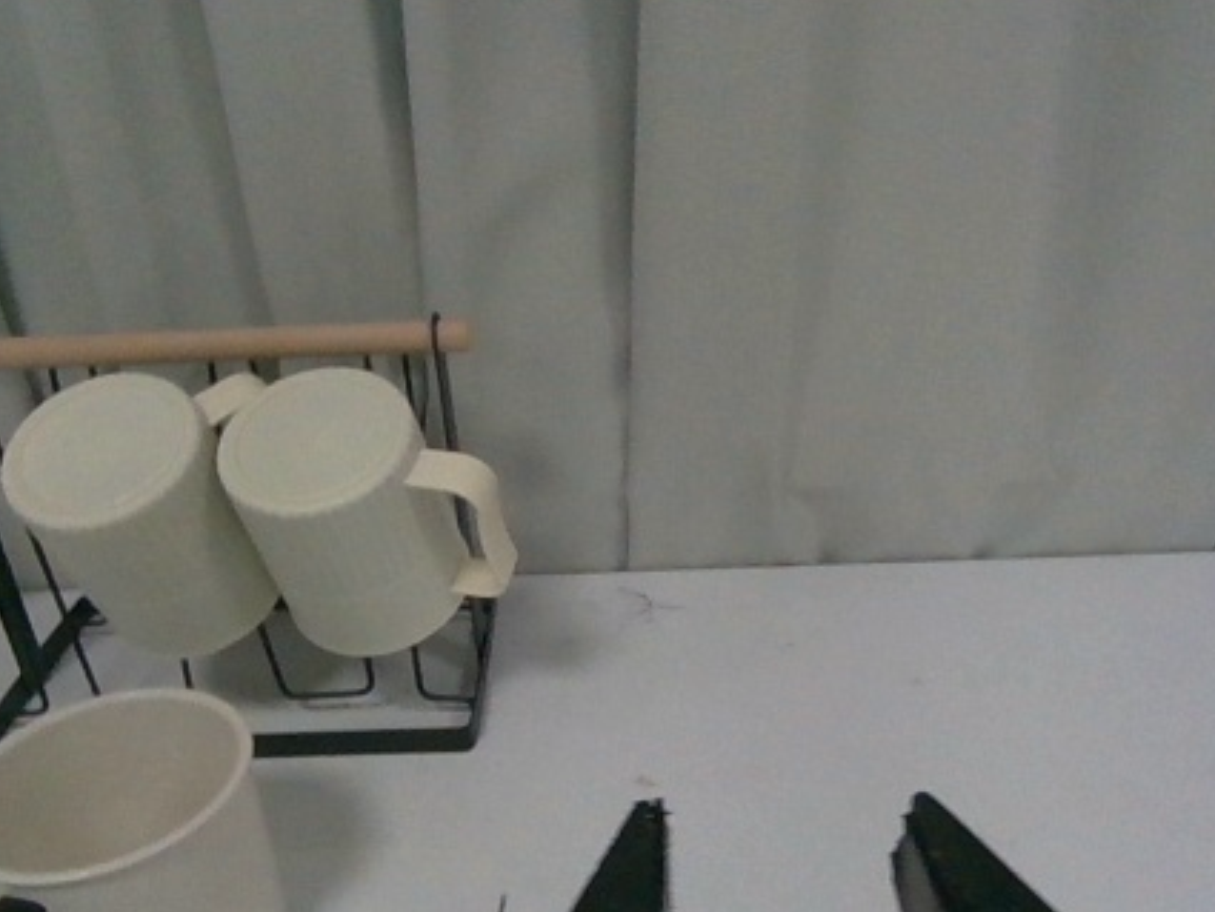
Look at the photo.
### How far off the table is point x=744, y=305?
16.4 cm

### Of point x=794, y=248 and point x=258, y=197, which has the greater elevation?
point x=258, y=197

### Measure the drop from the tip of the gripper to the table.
26.2 cm

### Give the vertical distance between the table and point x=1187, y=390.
11.3 cm

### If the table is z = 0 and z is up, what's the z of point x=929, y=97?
25.5 cm

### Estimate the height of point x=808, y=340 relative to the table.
14.4 cm

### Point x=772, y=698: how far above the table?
0.0 cm

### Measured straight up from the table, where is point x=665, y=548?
1.8 cm

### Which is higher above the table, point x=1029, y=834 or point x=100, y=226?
point x=100, y=226

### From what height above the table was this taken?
33.3 cm

